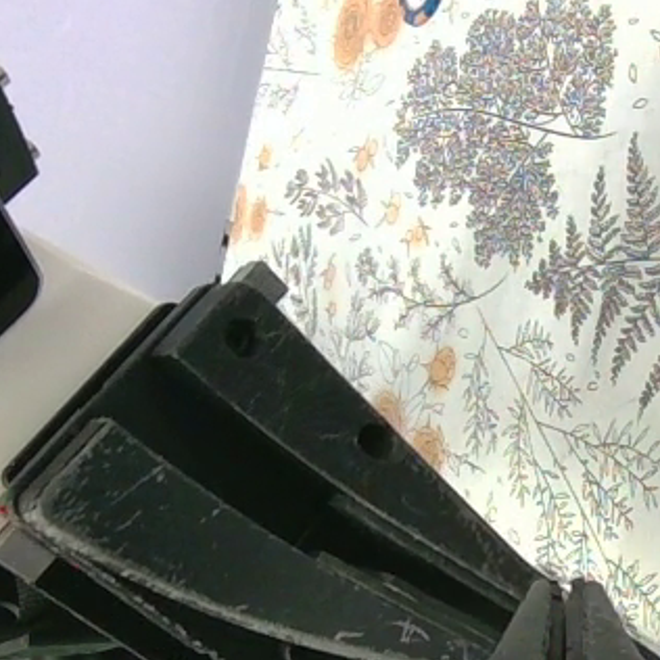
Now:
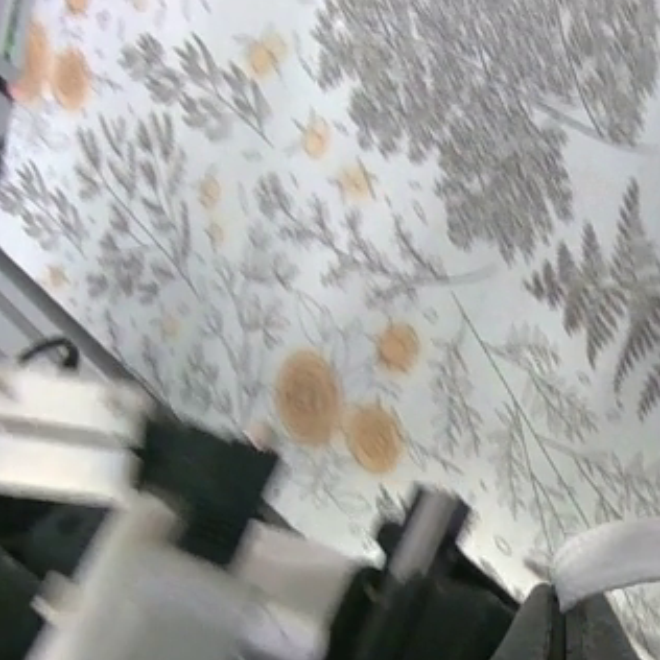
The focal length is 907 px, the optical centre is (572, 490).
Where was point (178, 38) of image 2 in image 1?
[317, 164]
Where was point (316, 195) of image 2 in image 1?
[392, 256]
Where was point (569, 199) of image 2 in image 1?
[555, 199]
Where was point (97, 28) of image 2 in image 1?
[273, 175]
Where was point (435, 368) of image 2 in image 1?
[466, 379]
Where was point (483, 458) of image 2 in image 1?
[500, 454]
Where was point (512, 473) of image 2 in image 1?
[520, 462]
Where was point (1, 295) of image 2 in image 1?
hidden
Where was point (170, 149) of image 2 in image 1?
[308, 250]
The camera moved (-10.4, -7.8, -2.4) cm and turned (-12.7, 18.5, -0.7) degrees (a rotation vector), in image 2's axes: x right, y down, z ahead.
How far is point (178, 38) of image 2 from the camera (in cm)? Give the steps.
Same point in image 1: (317, 164)
Lens distortion: small
With the camera's turn undone = (317, 164) rotated by (12.7, -18.5, 0.7) degrees = (-101, -182)
Shift in x = -101 - 178 = -279 px
Pixels from centre = -101 - 572 = -673 px
Depth = (focal length · move right - pixels from centre · move ahead) / shift = (907 · (-10.4) - (-673) · (-2.4)) / (-279) = (-9432.8 - 1615.2) / (-279) = -11048 / (-279) = 39.6 cm
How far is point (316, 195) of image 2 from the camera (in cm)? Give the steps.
Same point in image 1: (392, 256)
Lens distortion: small
With the camera's turn undone = (392, 256) rotated by (12.7, -18.5, 0.7) degrees = (22, -33)
Shift in x = 22 - 316 = -294 px
Pixels from centre = 22 - 572 = -550 px
Depth = (focal length · move right - pixels from centre · move ahead) / shift = (907 · (-10.4) - (-550) · (-2.4)) / (-294) = (-9432.8 - 1320) / (-294) = -10752.8 / (-294) = 36.6 cm
